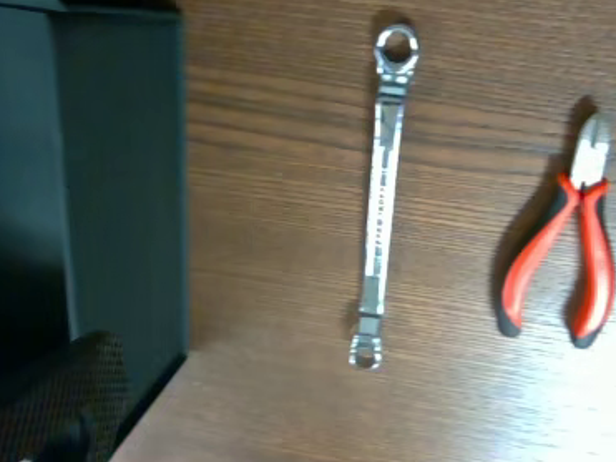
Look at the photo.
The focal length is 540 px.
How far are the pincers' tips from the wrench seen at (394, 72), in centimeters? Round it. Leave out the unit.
16
